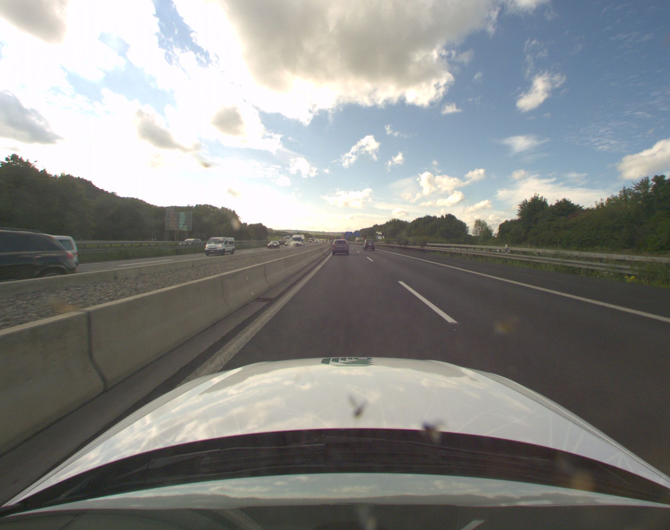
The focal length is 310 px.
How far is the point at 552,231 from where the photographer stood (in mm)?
50720

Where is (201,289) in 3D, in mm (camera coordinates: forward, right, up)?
(5965, -2493, -442)

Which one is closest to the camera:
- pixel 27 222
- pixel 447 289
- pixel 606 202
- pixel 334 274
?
pixel 447 289

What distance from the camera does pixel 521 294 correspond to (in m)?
8.39

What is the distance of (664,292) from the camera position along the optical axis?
8099mm

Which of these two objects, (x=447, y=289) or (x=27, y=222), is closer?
(x=447, y=289)

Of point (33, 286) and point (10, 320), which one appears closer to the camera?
point (10, 320)

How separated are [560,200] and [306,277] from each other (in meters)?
58.8

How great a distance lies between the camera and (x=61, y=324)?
313 cm

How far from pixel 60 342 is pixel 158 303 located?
1.52 m

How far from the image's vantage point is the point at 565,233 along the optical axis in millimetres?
48202

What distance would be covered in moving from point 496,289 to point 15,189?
5857 cm

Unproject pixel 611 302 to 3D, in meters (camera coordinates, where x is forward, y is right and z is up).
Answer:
(7.09, 6.35, -0.83)

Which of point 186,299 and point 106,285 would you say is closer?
point 186,299

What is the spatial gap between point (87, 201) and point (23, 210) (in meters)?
9.08

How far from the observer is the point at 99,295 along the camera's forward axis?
17.1 ft

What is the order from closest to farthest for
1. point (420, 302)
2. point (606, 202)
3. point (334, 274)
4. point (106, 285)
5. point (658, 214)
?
point (106, 285)
point (420, 302)
point (334, 274)
point (658, 214)
point (606, 202)

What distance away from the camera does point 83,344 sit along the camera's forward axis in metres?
3.35

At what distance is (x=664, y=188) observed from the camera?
36.9 meters

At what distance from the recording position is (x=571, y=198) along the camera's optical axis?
51.7 metres

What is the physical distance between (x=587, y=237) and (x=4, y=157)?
272ft

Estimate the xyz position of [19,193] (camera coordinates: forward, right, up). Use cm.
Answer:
(4167, -4176, 943)

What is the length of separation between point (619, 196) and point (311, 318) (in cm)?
6917
